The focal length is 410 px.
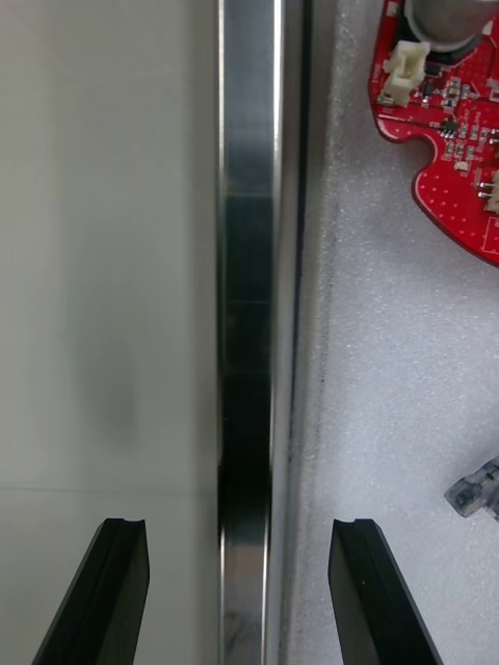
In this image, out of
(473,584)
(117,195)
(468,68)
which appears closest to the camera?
(468,68)

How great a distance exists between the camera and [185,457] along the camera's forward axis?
0.12m

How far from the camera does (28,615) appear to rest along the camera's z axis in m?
0.13

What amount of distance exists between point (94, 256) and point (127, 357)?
28 millimetres

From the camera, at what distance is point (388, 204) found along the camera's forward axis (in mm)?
94

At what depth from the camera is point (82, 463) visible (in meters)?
0.12

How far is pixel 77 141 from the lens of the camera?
0.315 ft

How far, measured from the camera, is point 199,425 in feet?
0.38

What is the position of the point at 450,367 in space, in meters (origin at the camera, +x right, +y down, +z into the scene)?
(0.054, 0.009, 0.104)

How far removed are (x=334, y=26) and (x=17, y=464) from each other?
0.456ft

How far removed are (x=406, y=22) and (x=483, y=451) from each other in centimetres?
10.3

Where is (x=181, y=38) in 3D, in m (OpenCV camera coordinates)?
(-0.013, -0.065, 0.090)

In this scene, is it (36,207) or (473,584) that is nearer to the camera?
(36,207)

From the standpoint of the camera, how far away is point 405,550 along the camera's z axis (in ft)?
0.39

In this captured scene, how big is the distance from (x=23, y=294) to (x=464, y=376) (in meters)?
0.12

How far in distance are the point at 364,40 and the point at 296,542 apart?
12.9 cm

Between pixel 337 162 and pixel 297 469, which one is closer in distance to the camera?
pixel 337 162

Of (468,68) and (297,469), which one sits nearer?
(468,68)

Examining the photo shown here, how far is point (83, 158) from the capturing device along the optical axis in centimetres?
9.7

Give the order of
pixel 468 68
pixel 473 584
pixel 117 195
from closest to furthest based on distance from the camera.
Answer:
pixel 468 68, pixel 117 195, pixel 473 584

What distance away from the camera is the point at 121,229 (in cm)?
10.1

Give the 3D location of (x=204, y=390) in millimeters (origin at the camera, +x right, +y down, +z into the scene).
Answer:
(-10, 16, 112)

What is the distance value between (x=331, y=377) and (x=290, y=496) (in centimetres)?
3.7
